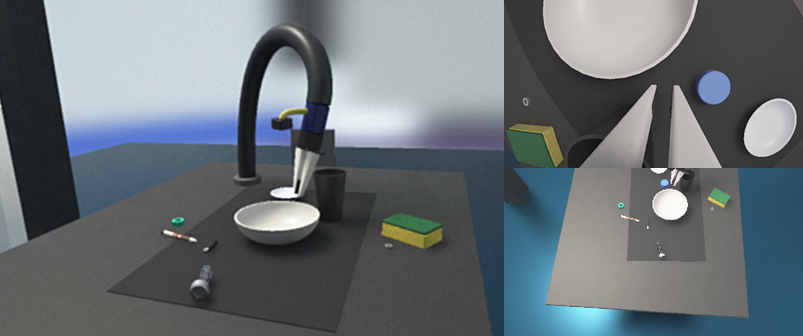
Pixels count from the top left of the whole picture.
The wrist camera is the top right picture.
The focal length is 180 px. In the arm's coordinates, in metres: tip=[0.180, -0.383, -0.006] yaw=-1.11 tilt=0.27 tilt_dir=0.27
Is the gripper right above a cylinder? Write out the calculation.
Cylinder: pixel (712, 87)
Spot straight below the gripper: (665, 80)
Offset right in the picture ~ 0.055 m
Offset up in the picture ~ -0.005 m
Picture right, in the arm's axes = (cos(yaw), sin(yaw)) = (cos(-1.11), sin(-1.11)) = (0.445, -0.896)
Picture up, in the arm's axes = (-sin(yaw), cos(yaw)) = (0.896, 0.445)
Move = offset right * picture right + offset up * picture up = 0.055 * (0.445, -0.896) + (-0.005) * (0.896, 0.445) = (0.020, -0.052) m
Target = tip + move = (0.180, -0.383) + (0.020, -0.052) = (0.200, -0.435) m
Length of the move = sqrt(0.020**2 + (-0.052)**2) = 0.056 m
Lined up (within 0.02 m)? 0.056 >= 0.02, so no
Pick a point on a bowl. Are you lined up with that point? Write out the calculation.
Bowl: pixel (620, 1)
Spot straight below the gripper: (665, 80)
Offset right in the picture ~ -0.061 m
Offset up in the picture ~ 0.098 m
Picture right, in the arm's axes = (cos(yaw), sin(yaw)) = (cos(-1.11), sin(-1.11)) = (0.445, -0.896)
Picture up, in the arm's axes = (-sin(yaw), cos(yaw)) = (0.896, 0.445)
Move = offset right * picture right + offset up * picture up = -0.061 * (0.445, -0.896) + 0.098 * (0.896, 0.445) = (0.061, 0.098) m
Target = tip + move = (0.180, -0.383) + (0.061, 0.098) = (0.241, -0.285) m
Length of the move = sqrt(0.061**2 + 0.098**2) = 0.115 m
Lined up (within 0.02 m)? 0.115 >= 0.02, so no
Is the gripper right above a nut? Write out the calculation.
Nut: pixel (526, 101)
Spot straight below the gripper: (665, 80)
Offset right in the picture ~ -0.228 m
Offset up in the picture ~ -0.045 m
Picture right, in the arm's axes = (cos(yaw), sin(yaw)) = (cos(-1.11), sin(-1.11)) = (0.445, -0.896)
Picture up, in the arm's axes = (-sin(yaw), cos(yaw)) = (0.896, 0.445)
Move = offset right * picture right + offset up * picture up = -0.228 * (0.445, -0.896) + (-0.045) * (0.896, 0.445) = (-0.142, 0.184) m
Target = tip + move = (0.180, -0.383) + (-0.142, 0.184) = (0.038, -0.199) m
Length of the move = sqrt((-0.142)**2 + 0.184**2) = 0.232 m
Lined up (within 0.02 m)? 0.232 >= 0.02, so no
